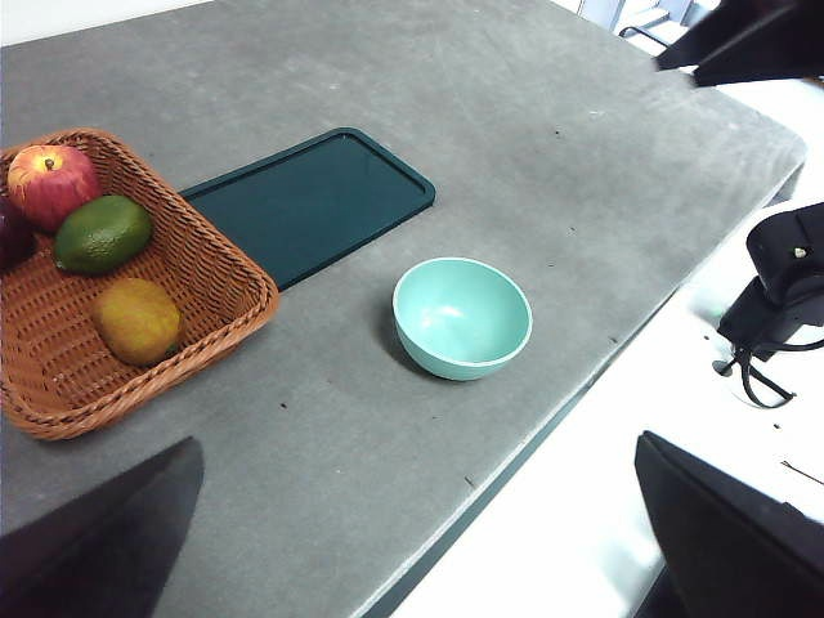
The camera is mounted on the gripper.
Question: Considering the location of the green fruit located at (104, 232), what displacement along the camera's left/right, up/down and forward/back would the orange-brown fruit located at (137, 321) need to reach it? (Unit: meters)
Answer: left: 0.050 meters, up: 0.071 meters and forward: 0.049 meters

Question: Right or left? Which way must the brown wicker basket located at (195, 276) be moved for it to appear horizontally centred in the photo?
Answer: right

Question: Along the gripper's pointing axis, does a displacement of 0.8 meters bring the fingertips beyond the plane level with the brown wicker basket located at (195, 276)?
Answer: yes

